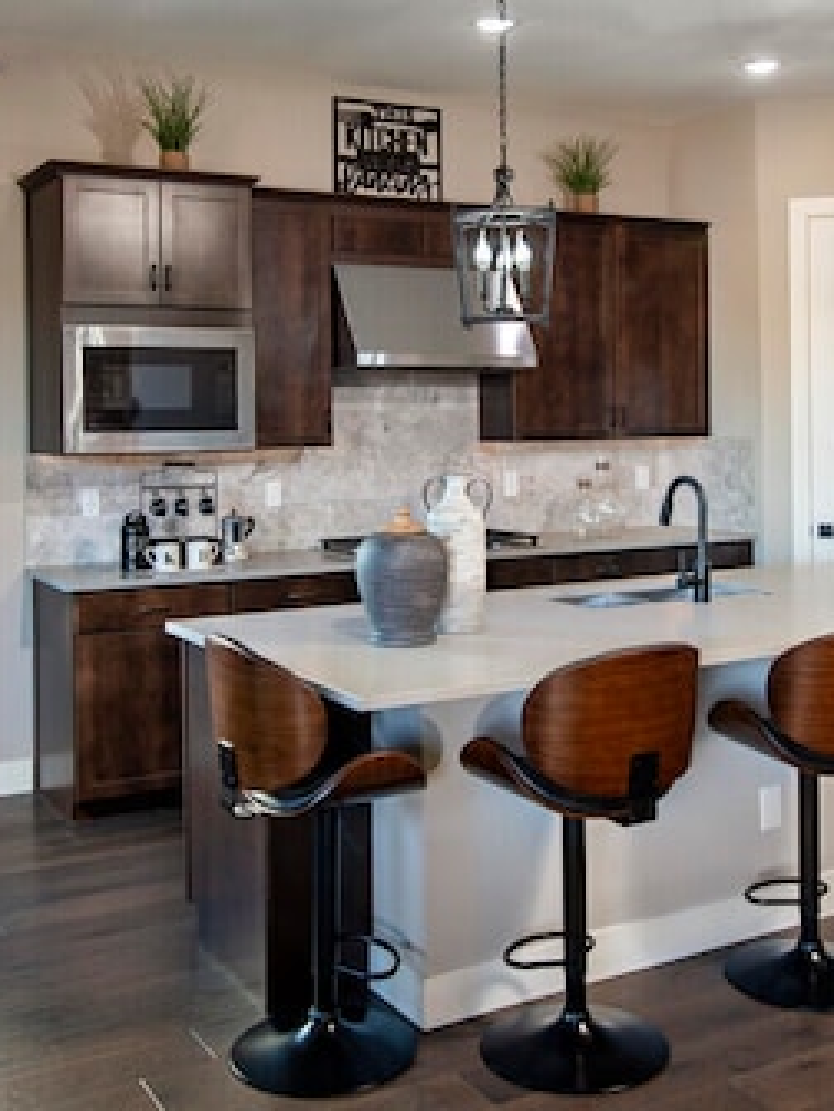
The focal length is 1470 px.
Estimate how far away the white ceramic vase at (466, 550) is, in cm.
353.0
